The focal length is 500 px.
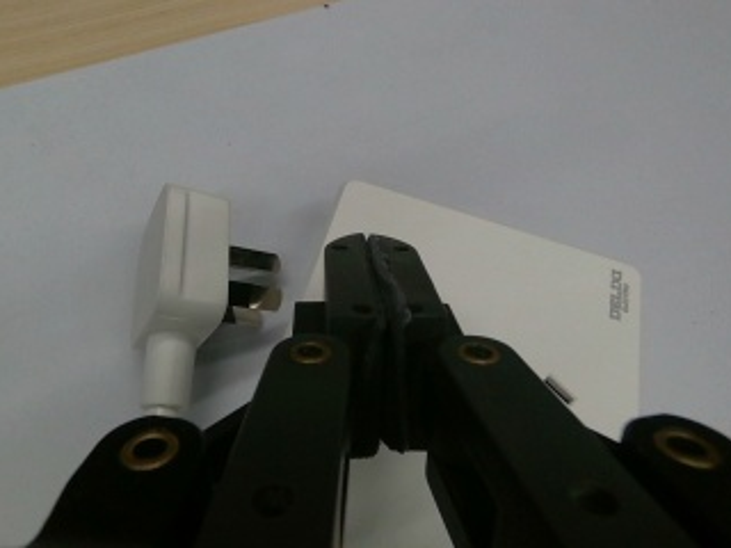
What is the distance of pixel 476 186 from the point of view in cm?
17.6

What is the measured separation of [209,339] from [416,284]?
0.07 m

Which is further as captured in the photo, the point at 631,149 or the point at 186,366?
the point at 631,149

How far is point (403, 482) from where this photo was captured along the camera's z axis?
3.90 inches

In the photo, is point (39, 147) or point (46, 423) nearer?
point (46, 423)

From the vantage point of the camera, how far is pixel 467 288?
0.426 ft

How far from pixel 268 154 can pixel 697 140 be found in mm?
166

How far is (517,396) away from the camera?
6.7cm

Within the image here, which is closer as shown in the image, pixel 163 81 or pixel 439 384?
pixel 439 384

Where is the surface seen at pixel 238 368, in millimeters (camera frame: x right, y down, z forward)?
(-36, 27, 137)

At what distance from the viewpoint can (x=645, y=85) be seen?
0.694ft

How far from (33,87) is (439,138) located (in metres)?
0.15

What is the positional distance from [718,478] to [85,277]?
0.15m

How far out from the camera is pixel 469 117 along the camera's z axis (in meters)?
0.19

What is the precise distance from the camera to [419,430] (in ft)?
0.27

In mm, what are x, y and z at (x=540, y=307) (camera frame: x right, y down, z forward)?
(45, 9, 131)

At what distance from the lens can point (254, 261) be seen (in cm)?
13.9

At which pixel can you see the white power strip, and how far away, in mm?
(512, 297), 131 mm
